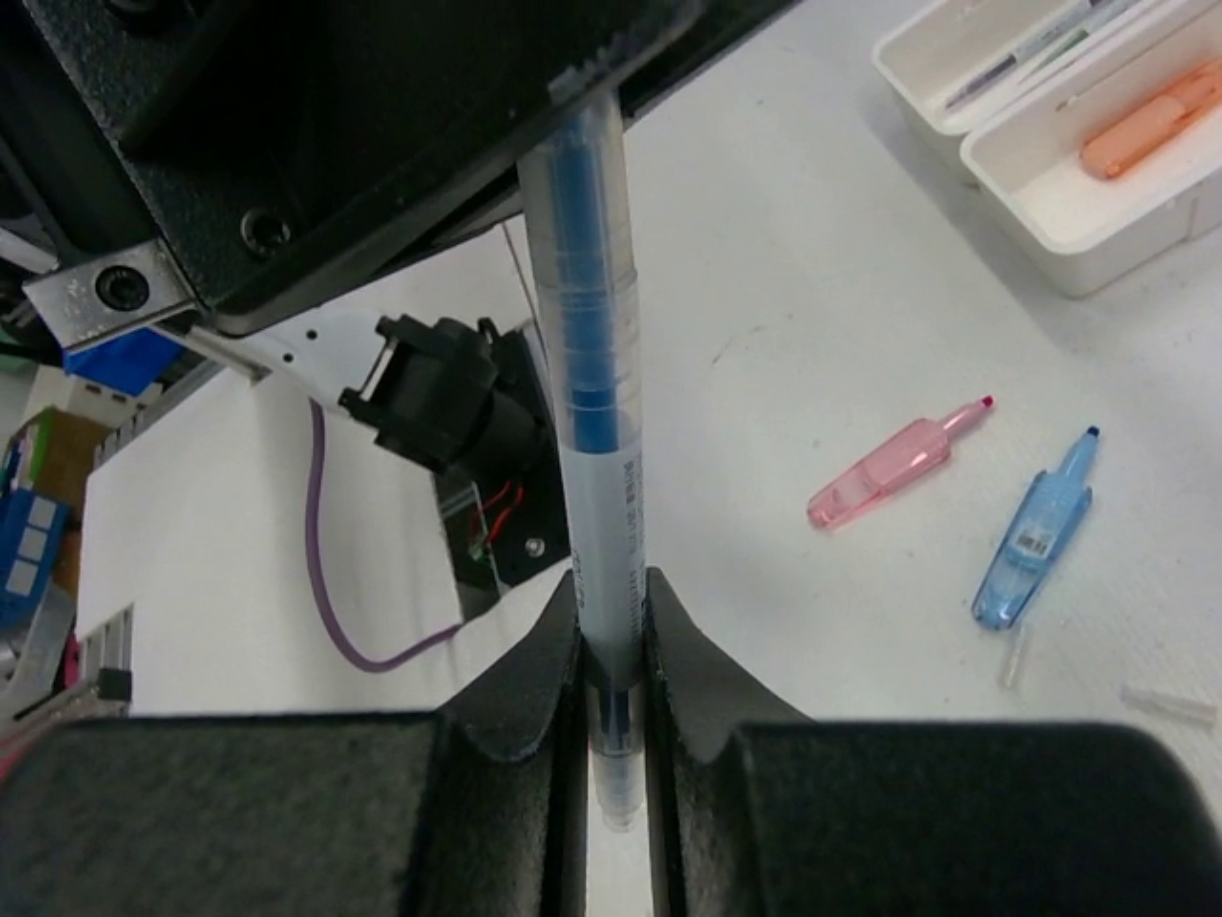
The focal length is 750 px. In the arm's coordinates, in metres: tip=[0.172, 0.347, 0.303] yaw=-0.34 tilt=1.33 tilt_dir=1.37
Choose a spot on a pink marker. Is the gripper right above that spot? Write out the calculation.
Pink marker: at (919, 447)
Going straight down, the gripper lands at: (903, 707)
Error right in the picture ≈ 0.030 m
Error up in the picture ≈ 0.132 m
Picture right, in the arm's axes = (cos(yaw), sin(yaw)) = (cos(-0.34), sin(-0.34)) = (0.943, -0.333)
Picture up, in the arm's axes = (-sin(yaw), cos(yaw)) = (0.333, 0.943)
Move = error right × picture right + error up × picture up = 0.030 × (0.943, -0.333) + 0.132 × (0.333, 0.943) = (0.072, 0.114) m
New position = tip + move = (0.172, 0.347) + (0.072, 0.114) = (0.244, 0.461) m
Length of the move = √(0.072² + 0.114²) = 0.135 m
Lined up (within 0.02 m)? 0.135 ≥ 0.02, so no
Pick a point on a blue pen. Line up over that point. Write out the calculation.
Blue pen: at (1051, 514)
Going straight down, the gripper lands at: (903, 707)
Error right in the picture ≈ 0.084 m
Error up in the picture ≈ 0.084 m
Picture right, in the arm's axes = (cos(yaw), sin(yaw)) = (cos(-0.34), sin(-0.34)) = (0.943, -0.333)
Picture up, in the arm's axes = (-sin(yaw), cos(yaw)) = (0.333, 0.943)
Move = error right × picture right + error up × picture up = 0.084 × (0.943, -0.333) + 0.084 × (0.333, 0.943) = (0.107, 0.051) m
New position = tip + move = (0.172, 0.347) + (0.107, 0.051) = (0.279, 0.398) m
Length of the move = √(0.107² + 0.051²) = 0.119 m
Already lined up (within 0.02 m)? 0.119 ≥ 0.02, so no
